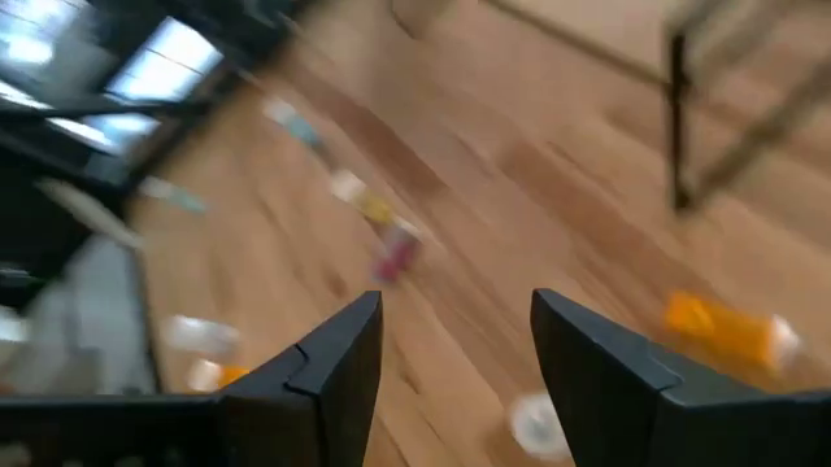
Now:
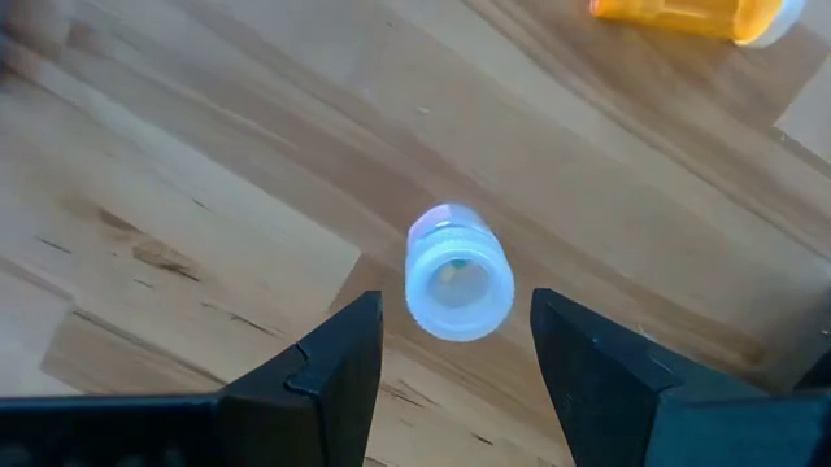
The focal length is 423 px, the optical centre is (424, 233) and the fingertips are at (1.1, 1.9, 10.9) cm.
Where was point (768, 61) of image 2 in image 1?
[786, 377]
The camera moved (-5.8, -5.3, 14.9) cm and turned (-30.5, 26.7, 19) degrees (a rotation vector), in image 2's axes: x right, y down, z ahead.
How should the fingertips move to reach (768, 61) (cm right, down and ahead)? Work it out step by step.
Same point in image 1: (786, 377)
Lens distortion: small
Without the rotation = (786, 377) rotated by (30.5, -26.7, -19) degrees = (520, 67)
Parallax in x = 520 - 768 = -248 px
Pixels from centre = 520 - 424 = 96 px
Depth = (focal length * move right - pixels from centre * move ahead) / parallax = (423 * (-5.8) - 96 * 14.9) / (-248) = (-2453.4 - 1430.4) / (-248) = -3883.8 / (-248) = 15.7 cm
Right of the camera: about 12.9 cm
Down from the camera: about -6.5 cm
Offset = (right, down, depth) - fingertips = (12.9, -6.5, 15.7) - (1.1, 1.9, 10.9) = (11.8, -8.4, 4.8) cm
Is that point where the fingertips would close? no
